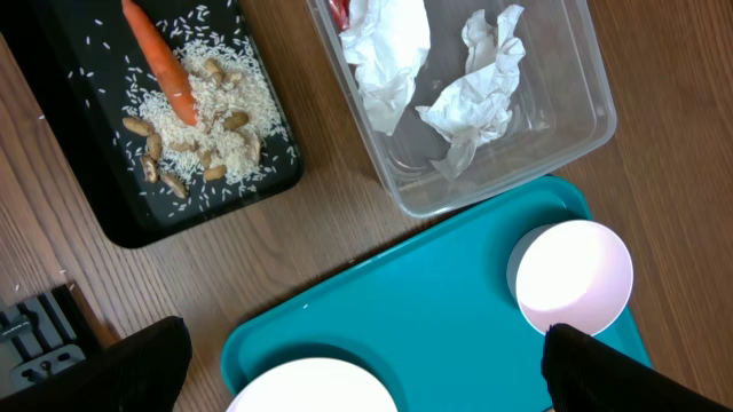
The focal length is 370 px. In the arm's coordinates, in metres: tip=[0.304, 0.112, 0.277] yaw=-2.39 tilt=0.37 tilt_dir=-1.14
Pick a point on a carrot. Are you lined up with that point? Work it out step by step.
Carrot: pixel (168, 72)
Spot straight below the gripper: (334, 210)
Error right in the picture ~ -0.143 m
Error up in the picture ~ 0.124 m
Picture right, in the arm's axes = (cos(yaw), sin(yaw)) = (cos(-2.39), sin(-2.39)) = (-0.731, -0.683)
Picture up, in the arm's axes = (-sin(yaw), cos(yaw)) = (0.683, -0.731)
Move = error right * picture right + error up * picture up = -0.143 * (-0.731, -0.683) + 0.124 * (0.683, -0.731) = (0.189, 0.007) m
Goal = tip + move = (0.304, 0.112) + (0.189, 0.007) = (0.493, 0.119) m
Length of the move = sqrt(0.189**2 + 0.007**2) = 0.189 m
Lined up (within 0.02 m)? 0.189 >= 0.02, so no
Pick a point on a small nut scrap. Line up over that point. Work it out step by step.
Small nut scrap: pixel (168, 179)
Spot straight below the gripper: (334, 210)
Error right in the picture ~ -0.155 m
Error up in the picture ~ 0.032 m
Picture right, in the arm's axes = (cos(yaw), sin(yaw)) = (cos(-2.39), sin(-2.39)) = (-0.731, -0.683)
Picture up, in the arm's axes = (-sin(yaw), cos(yaw)) = (0.683, -0.731)
Move = error right * picture right + error up * picture up = -0.155 * (-0.731, -0.683) + 0.032 * (0.683, -0.731) = (0.135, 0.082) m
Goal = tip + move = (0.304, 0.112) + (0.135, 0.082) = (0.439, 0.194) m
Length of the move = sqrt(0.135**2 + 0.082**2) = 0.158 m
Lined up already (within 0.02 m)? 0.158 >= 0.02, so no
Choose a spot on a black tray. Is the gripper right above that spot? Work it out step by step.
Black tray: pixel (47, 26)
Spot straight below the gripper: (334, 210)
Error right in the picture ~ -0.253 m
Error up in the picture ~ 0.167 m
Picture right, in the arm's axes = (cos(yaw), sin(yaw)) = (cos(-2.39), sin(-2.39)) = (-0.731, -0.683)
Picture up, in the arm's axes = (-sin(yaw), cos(yaw)) = (0.683, -0.731)
Move = error right * picture right + error up * picture up = -0.253 * (-0.731, -0.683) + 0.167 * (0.683, -0.731) = (0.299, 0.051) m
Goal = tip + move = (0.304, 0.112) + (0.299, 0.051) = (0.603, 0.163) m
Length of the move = sqrt(0.299**2 + 0.051**2) = 0.303 m
Lined up (within 0.02 m)? 0.303 >= 0.02, so no
